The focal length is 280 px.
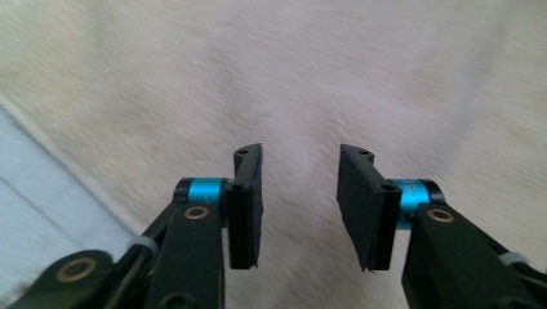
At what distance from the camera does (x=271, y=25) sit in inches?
7.31

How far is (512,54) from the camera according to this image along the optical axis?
0.19 m

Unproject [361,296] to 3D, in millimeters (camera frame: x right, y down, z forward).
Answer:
(34, 54, 104)

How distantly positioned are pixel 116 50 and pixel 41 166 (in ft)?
0.26

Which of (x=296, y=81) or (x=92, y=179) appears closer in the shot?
(x=92, y=179)

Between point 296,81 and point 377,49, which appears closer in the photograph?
point 296,81

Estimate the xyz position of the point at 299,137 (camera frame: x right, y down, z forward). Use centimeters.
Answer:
(1.4, -0.8, 14.0)

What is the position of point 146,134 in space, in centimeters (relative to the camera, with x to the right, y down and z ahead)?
(-6.1, -0.9, 13.6)

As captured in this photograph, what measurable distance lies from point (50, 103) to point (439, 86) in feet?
0.71

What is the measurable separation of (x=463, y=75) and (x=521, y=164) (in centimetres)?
6.5

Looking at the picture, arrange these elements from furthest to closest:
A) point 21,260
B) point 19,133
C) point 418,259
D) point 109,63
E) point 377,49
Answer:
point 377,49 → point 109,63 → point 19,133 → point 21,260 → point 418,259

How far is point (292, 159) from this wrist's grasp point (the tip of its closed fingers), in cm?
2.1

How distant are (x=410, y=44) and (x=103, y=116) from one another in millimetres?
192

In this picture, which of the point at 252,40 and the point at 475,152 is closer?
the point at 475,152

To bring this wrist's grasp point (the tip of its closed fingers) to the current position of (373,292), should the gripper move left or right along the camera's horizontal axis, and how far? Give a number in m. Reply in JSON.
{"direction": "right", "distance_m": 0.028}

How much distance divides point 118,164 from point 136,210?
0.085 feet

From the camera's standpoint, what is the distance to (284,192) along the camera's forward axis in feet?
0.41

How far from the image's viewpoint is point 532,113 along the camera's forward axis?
6.31 inches

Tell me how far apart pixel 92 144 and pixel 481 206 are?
0.18m

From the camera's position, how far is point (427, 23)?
0.20 metres

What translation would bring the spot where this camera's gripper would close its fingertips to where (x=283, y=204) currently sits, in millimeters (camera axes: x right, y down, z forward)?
(-6, 15, 9)

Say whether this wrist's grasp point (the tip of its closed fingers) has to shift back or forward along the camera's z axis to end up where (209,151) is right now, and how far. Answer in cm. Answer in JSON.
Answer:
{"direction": "forward", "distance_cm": 2.0}

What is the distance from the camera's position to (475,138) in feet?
0.48

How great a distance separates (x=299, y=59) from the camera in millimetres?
170

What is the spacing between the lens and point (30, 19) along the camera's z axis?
0.568 ft

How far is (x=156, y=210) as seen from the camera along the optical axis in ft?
0.38

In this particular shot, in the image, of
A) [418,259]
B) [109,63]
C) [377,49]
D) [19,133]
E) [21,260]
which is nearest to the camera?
[418,259]
